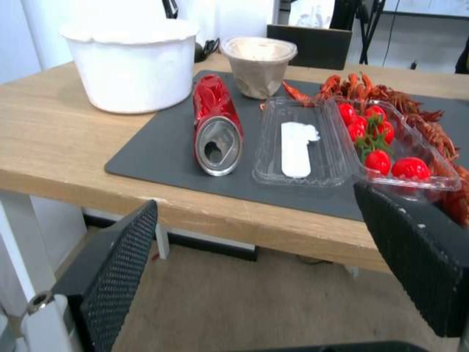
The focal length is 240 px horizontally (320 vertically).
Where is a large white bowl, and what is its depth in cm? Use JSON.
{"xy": [136, 67], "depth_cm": 35.8}
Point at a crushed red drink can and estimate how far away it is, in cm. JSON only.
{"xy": [219, 137], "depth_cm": 26.8}
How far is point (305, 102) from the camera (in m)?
0.428
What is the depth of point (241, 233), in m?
0.237
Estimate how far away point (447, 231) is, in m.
0.075
